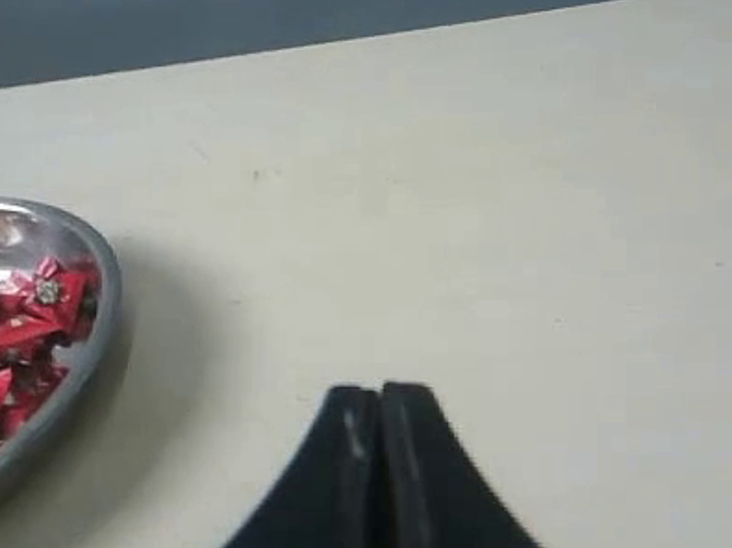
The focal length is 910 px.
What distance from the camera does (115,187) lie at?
1.752ft

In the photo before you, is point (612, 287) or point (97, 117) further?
point (97, 117)

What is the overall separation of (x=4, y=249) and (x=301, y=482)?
0.417 metres

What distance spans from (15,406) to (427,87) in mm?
314

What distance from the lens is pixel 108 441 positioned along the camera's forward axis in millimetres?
374

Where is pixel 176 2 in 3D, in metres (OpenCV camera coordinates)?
(-0.147, -0.211, 0.701)

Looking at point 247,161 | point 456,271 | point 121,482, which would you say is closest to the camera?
point 121,482

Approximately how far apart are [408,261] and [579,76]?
0.665 feet

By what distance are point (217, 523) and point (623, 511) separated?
141mm

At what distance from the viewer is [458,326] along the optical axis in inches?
15.55

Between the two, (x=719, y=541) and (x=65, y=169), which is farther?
(x=65, y=169)

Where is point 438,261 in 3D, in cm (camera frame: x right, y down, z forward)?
(3.4, -0.6, 43.2)

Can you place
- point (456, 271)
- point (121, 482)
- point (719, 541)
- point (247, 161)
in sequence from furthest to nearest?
point (247, 161) > point (456, 271) > point (121, 482) > point (719, 541)

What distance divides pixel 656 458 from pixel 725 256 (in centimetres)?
12.0

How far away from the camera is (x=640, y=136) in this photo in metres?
0.492

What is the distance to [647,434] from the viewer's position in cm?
33.7

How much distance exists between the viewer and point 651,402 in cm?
34.8

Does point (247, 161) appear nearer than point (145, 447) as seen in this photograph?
No

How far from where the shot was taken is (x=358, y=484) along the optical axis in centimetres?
9.1

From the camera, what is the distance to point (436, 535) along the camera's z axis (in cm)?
8.2

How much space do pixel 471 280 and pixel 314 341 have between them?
78 millimetres

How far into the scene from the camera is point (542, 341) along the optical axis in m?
0.380

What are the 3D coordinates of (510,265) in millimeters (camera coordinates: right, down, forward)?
(67, -4, 423)
